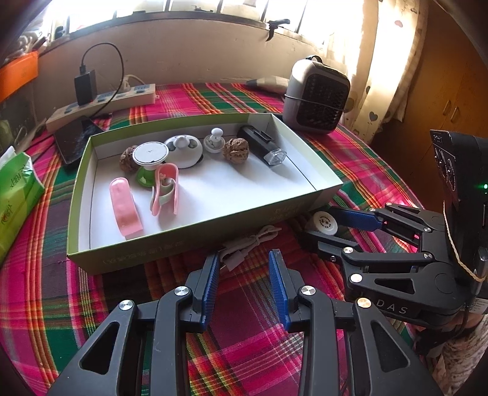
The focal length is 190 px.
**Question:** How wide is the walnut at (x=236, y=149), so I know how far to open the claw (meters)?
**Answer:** 0.028 m or so.

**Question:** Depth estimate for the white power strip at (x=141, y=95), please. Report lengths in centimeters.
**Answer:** It's about 26.7 cm away.

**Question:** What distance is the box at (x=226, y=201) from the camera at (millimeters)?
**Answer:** Roughly 172 mm from the viewpoint.

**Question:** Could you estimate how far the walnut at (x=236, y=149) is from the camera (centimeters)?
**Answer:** Around 18.9 cm.

